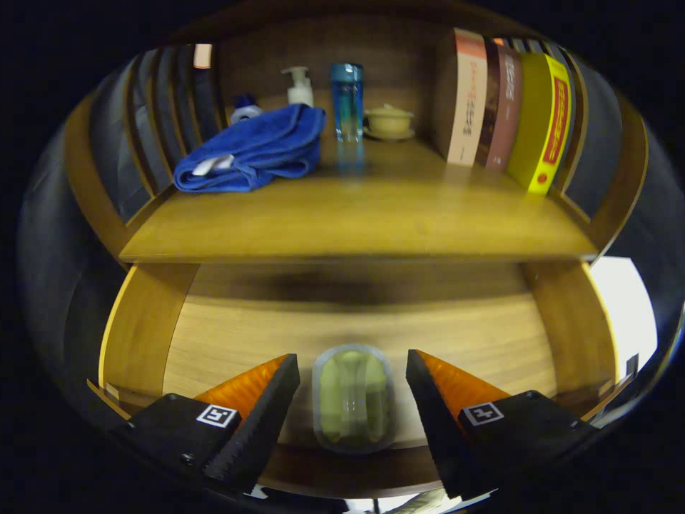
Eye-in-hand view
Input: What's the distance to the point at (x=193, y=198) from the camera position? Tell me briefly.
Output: Close to 9.8 inches.
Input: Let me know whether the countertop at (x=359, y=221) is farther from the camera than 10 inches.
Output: no
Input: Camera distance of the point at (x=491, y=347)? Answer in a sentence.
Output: The point at (x=491, y=347) sits about 8.2 inches away.
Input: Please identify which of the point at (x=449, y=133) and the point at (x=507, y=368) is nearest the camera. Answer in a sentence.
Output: The point at (x=507, y=368) is closer.
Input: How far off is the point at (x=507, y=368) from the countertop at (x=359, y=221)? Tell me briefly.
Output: Roughly 9.8 inches in a straight line.
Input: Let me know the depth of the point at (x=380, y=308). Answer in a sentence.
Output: It's 10.2 inches away.
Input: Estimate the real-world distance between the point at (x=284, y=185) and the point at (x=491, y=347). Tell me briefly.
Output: Close to 12.4 inches.
